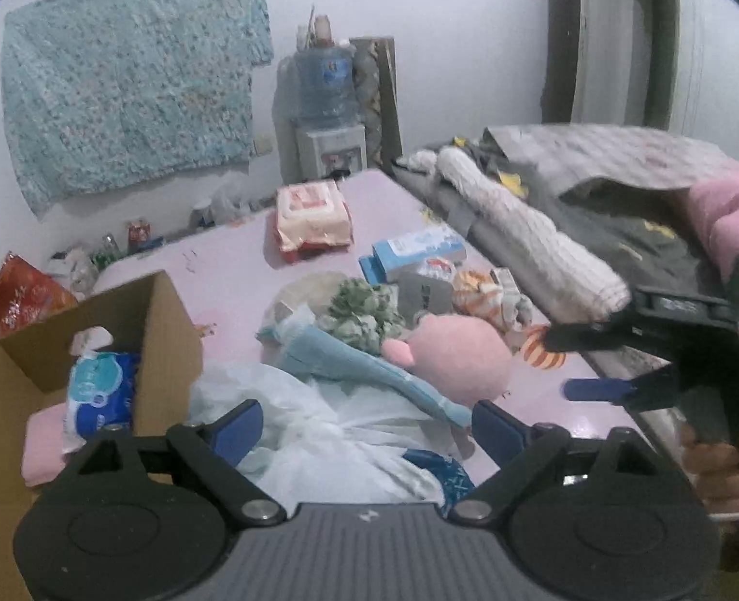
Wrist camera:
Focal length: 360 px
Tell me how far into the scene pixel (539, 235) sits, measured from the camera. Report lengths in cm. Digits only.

42.5

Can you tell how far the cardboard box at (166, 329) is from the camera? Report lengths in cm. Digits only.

28.8

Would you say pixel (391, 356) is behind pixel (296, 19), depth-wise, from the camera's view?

no

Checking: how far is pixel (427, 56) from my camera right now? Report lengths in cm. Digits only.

152.6

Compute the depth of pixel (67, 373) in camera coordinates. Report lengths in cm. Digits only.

33.5

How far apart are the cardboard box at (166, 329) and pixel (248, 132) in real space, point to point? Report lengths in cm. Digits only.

149.1

